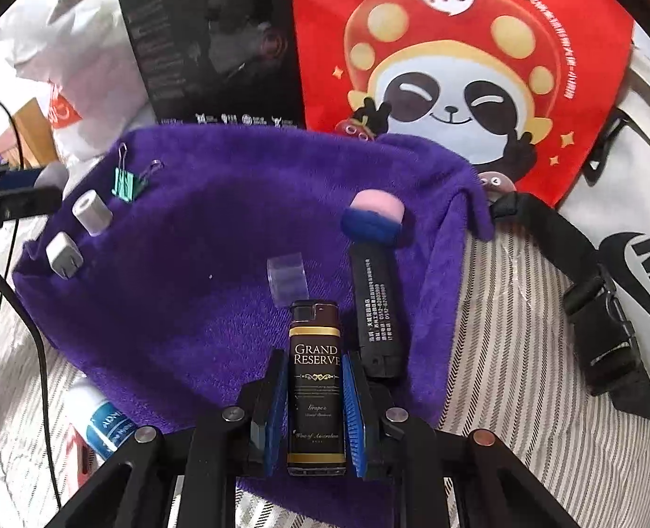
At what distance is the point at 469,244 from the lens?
18.4cm

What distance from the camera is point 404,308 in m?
0.150

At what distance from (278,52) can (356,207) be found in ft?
0.502

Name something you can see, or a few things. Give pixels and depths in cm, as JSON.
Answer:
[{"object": "black printed stick", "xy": [377, 314], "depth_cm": 14.0}, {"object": "dark brown lighter", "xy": [316, 385], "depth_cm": 10.9}]

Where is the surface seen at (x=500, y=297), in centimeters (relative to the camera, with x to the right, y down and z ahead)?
(11.3, 2.0, 16.1)

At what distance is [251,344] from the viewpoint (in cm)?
14.4

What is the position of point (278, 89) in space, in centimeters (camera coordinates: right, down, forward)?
(-4.0, -15.6, 22.1)

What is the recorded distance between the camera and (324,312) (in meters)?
0.129

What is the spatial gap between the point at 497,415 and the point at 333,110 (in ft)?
0.761

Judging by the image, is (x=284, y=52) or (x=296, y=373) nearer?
(x=296, y=373)

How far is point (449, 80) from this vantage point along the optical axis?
14.7 centimetres

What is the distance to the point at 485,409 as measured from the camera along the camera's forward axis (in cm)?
12.3

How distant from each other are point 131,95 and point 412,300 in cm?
38.2

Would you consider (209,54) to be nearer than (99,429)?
No

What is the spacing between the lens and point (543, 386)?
0.125 m

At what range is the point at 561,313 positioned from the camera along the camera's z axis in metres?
0.151

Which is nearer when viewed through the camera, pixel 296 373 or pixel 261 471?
pixel 261 471

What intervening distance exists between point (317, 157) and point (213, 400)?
0.173 m
